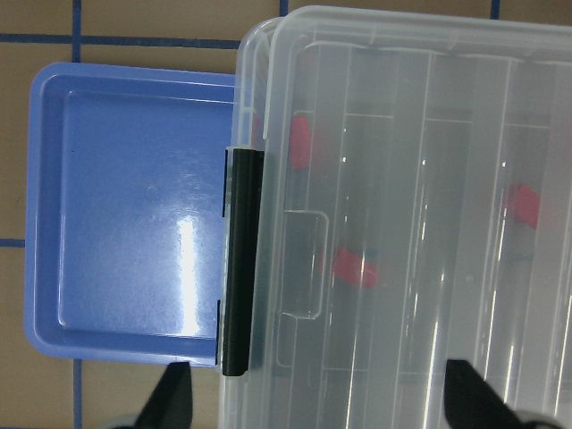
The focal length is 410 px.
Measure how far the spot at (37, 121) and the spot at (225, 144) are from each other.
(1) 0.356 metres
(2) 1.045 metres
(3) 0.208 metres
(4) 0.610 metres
3
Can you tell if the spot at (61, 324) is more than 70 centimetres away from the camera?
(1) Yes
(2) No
2
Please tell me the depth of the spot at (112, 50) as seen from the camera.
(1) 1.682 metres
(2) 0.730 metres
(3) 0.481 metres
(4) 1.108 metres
3
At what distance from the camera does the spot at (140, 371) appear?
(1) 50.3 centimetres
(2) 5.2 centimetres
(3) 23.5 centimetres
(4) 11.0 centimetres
1
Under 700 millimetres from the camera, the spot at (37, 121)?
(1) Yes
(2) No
1
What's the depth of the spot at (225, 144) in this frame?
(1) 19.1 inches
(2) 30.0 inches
1
